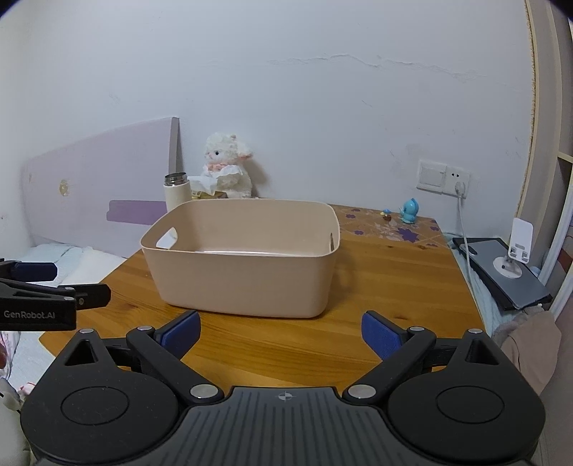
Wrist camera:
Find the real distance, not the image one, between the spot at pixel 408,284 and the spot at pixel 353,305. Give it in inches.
5.2 inches.

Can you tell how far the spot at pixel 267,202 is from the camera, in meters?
0.502 meters.

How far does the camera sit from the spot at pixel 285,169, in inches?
31.8 inches.

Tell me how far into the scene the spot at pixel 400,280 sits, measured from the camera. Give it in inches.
18.8 inches.

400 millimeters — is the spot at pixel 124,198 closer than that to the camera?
No.

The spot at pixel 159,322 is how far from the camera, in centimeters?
38.0 centimeters.

